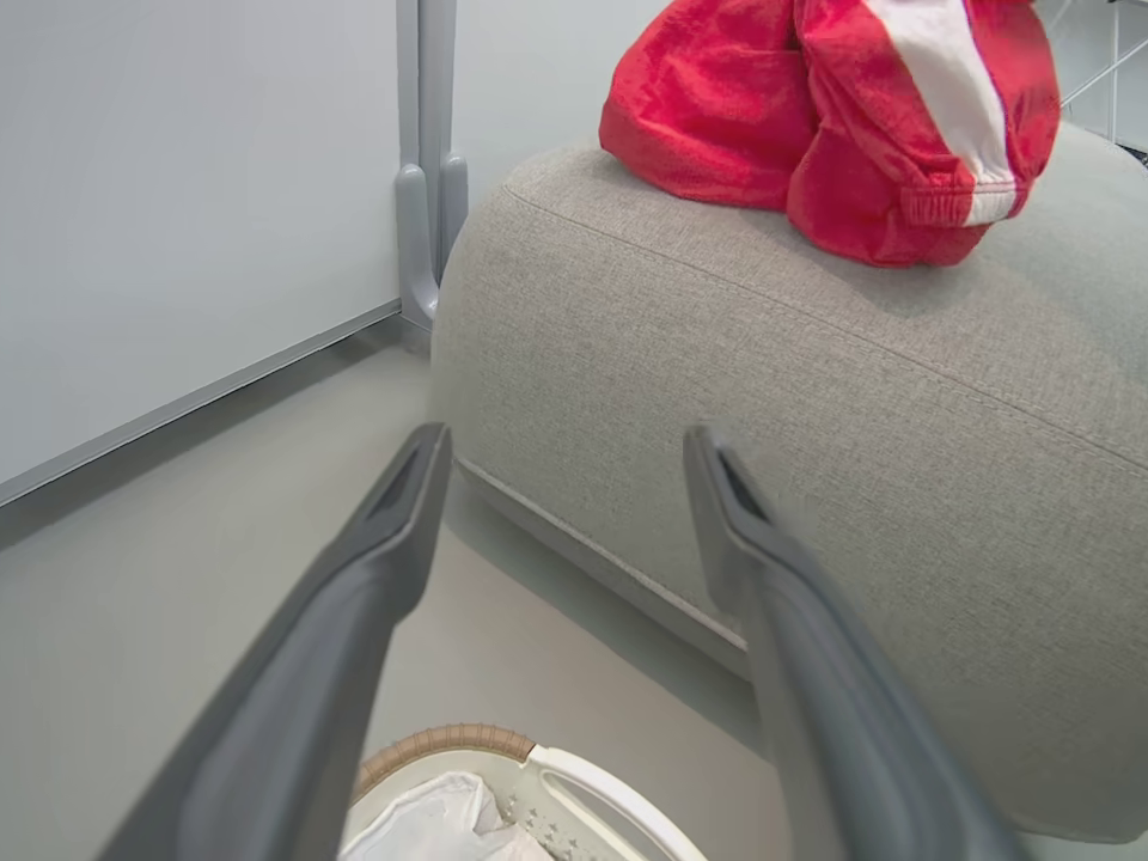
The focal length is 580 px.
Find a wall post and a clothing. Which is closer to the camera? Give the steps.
Wall post: at (422, 179), depth ≈ 64.2 cm
Clothing: at (824, 107), depth ≈ 27.6 cm
Compare the depths: 27.6 < 64.2
Answer: clothing
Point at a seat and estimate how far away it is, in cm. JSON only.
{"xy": [859, 394], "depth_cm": 28.4}
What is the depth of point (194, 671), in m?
0.422
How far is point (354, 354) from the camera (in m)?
0.745
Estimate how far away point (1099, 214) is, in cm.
40.7
